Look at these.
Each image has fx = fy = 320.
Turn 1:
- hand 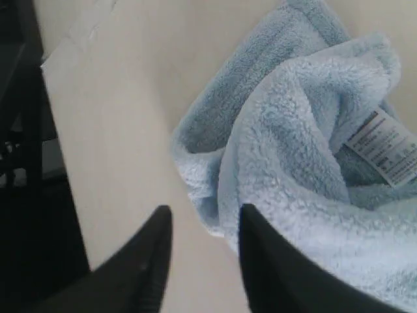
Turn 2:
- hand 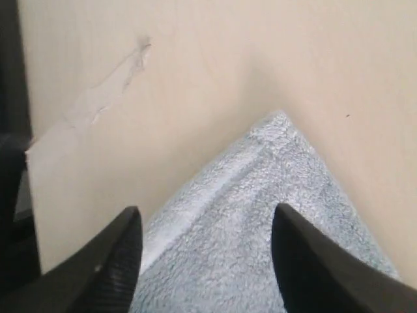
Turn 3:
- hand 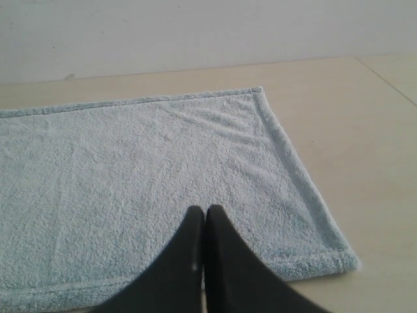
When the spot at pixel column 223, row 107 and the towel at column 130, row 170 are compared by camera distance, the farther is the spot at pixel column 223, row 107.
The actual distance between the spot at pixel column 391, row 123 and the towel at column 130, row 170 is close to 35 cm.
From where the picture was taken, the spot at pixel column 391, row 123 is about 45 cm away.
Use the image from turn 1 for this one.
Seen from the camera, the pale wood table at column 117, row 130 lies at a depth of 24 cm.
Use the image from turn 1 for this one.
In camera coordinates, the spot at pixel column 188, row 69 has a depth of 23 cm.
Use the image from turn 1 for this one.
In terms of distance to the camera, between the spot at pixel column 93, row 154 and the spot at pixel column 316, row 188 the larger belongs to the spot at pixel column 93, row 154.
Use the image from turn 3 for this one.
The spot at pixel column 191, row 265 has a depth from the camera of 8 cm.
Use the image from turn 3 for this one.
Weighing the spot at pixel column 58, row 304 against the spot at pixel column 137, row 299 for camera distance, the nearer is the spot at pixel column 137, row 299.
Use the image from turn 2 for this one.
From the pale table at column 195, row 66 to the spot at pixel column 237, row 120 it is 5 cm.
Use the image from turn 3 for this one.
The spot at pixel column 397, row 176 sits 35 cm from the camera.
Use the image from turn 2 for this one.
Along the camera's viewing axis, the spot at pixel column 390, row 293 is 7 cm out.
